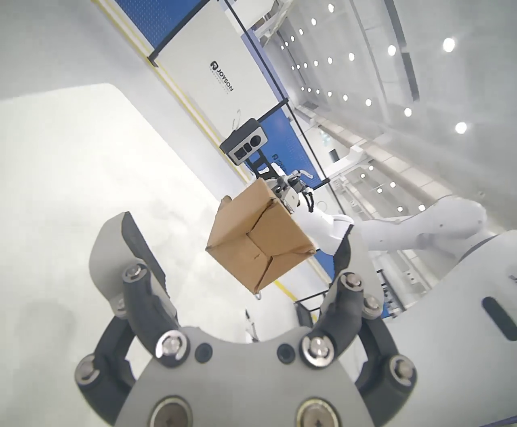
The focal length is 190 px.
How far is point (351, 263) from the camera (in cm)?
9.2
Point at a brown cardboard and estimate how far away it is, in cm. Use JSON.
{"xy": [255, 239], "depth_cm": 19.5}
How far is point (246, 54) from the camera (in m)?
2.343
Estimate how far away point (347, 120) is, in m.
6.369
